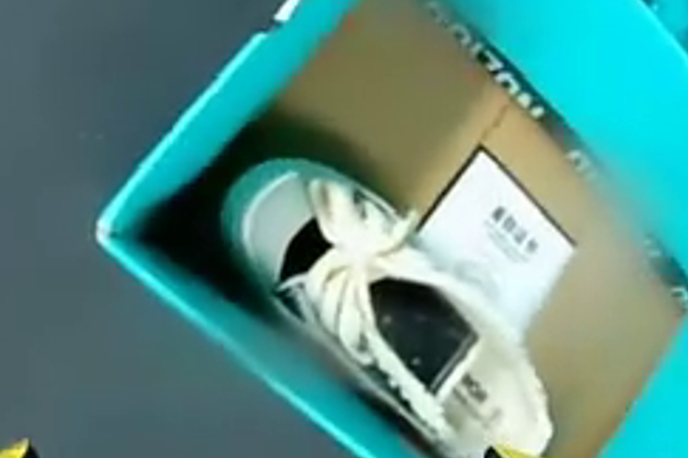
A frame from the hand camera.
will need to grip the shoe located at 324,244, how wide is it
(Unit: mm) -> 76
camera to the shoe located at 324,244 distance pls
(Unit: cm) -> 33.7
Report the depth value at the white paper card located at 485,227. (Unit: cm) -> 41.5
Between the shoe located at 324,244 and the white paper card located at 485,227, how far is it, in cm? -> 14.9
